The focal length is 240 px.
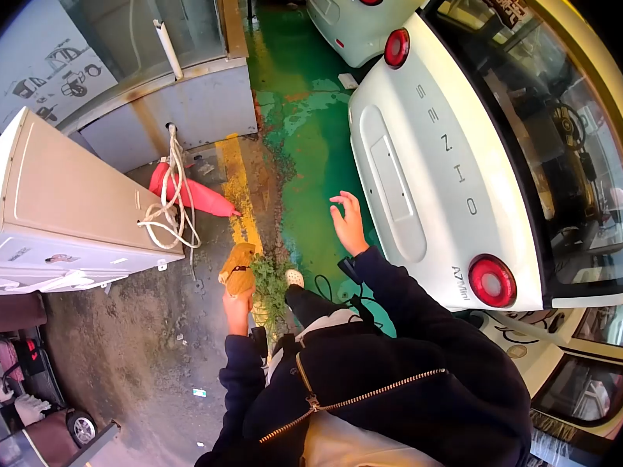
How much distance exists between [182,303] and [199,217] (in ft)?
1.836

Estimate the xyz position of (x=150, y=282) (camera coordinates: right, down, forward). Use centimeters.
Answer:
(-104.5, 30.7, 128.0)

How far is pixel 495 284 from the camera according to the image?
0.559 m

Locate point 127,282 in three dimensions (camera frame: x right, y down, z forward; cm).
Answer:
(-122.6, 30.3, 122.9)

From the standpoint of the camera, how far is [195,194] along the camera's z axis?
130.9 centimetres

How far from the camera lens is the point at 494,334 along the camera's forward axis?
82.4 centimetres

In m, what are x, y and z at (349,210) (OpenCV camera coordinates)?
(0.085, -0.051, 0.529)

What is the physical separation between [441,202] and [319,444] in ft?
2.469

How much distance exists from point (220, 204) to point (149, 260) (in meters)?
0.586

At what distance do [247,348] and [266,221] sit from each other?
1.045 m

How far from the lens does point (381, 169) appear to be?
949 mm

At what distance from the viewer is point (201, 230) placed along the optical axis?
4.495 ft

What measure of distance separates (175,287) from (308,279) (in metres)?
0.872

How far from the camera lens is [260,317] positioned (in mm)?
1269

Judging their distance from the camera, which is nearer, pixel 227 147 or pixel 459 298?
pixel 459 298

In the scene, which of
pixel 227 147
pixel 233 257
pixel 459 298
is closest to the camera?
pixel 233 257

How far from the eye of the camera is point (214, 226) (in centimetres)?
139.4

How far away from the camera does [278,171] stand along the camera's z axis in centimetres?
148.3

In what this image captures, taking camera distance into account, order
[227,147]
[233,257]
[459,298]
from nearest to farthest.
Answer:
1. [233,257]
2. [459,298]
3. [227,147]

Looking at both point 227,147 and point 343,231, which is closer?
point 343,231

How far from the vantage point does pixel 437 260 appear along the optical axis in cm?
78.3

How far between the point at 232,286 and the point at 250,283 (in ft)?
0.129
